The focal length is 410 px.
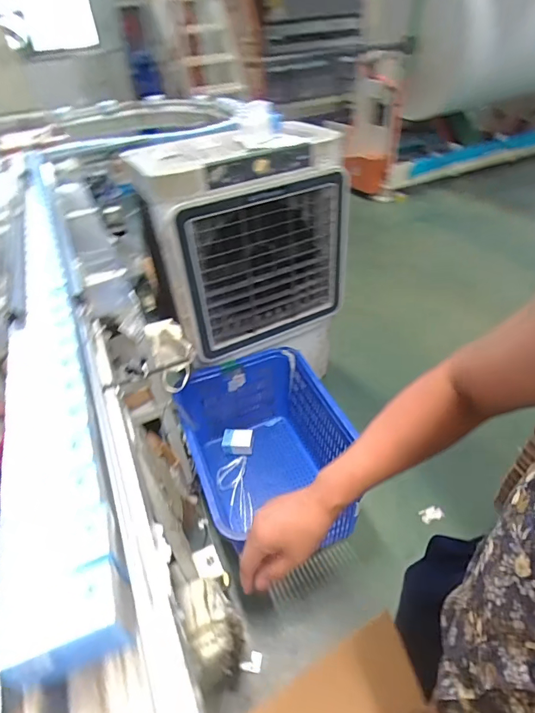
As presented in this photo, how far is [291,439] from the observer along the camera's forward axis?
1.80 metres

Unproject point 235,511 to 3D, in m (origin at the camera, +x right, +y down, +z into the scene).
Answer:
(-0.122, 0.583, 1.546)

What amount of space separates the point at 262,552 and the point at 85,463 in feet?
0.91

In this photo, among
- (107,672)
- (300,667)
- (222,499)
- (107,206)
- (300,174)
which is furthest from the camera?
(107,206)

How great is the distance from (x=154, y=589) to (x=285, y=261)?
1258 millimetres

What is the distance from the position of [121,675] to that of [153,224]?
1.20 metres

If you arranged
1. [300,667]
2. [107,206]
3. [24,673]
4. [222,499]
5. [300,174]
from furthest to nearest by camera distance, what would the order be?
[107,206] → [222,499] → [300,174] → [300,667] → [24,673]

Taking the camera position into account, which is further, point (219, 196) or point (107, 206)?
point (107, 206)

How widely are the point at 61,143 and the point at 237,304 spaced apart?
4.625 ft

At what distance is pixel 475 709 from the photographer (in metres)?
0.30

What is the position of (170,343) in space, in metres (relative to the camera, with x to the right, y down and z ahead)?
(-0.318, -0.044, 1.356)

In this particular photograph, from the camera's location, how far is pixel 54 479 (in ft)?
1.82

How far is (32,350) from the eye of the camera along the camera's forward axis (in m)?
0.80

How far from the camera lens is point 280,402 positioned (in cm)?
188.1

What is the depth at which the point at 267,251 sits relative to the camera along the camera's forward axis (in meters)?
1.51

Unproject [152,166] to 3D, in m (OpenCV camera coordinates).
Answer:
(-0.349, -0.577, 1.248)

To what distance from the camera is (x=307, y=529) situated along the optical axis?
45.4 cm

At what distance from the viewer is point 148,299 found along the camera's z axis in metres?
2.66

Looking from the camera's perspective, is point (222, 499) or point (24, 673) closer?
point (24, 673)

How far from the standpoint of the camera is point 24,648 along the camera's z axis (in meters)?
0.41

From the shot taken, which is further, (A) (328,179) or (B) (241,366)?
(B) (241,366)

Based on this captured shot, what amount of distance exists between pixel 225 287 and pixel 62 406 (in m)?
0.90

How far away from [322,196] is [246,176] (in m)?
0.32
